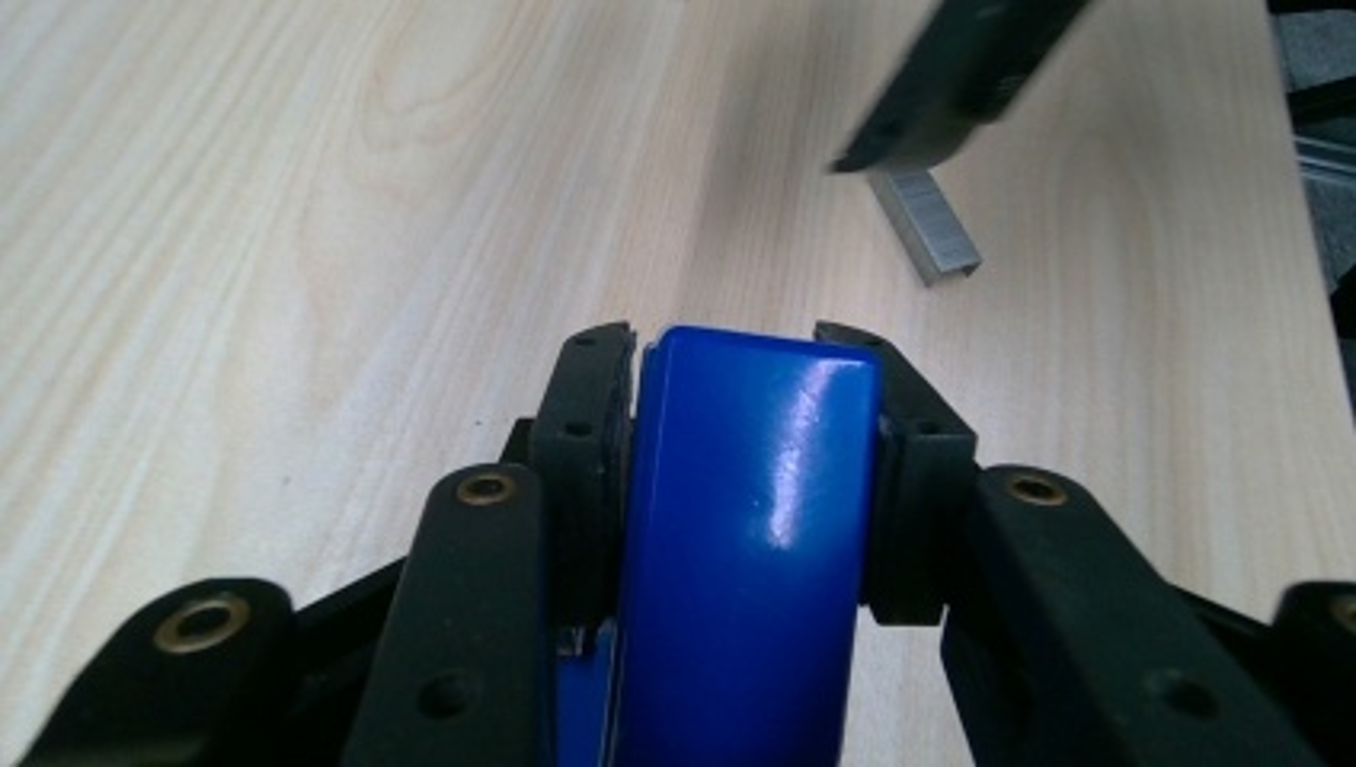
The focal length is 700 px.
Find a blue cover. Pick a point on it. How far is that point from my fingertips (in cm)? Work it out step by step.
Where the fingertips would meet: at (740, 396), depth ≈ 11.2 cm
Blue cover: at (756, 420), depth ≈ 7.5 cm
Forward = object depth − fingertip depth = 7.5 − 11.2 = -3.7 cm
Right of the fingertips ≈ -0.2 cm
Down from the fingertips ≈ 0.2 cm
Total distance = √(forward² + right² + down²) = √((-3.7)² + (-0.2)² + 0.2²) = 3.7 cm
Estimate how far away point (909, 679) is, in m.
0.139
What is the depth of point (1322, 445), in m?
0.168
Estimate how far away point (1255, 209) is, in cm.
19.7
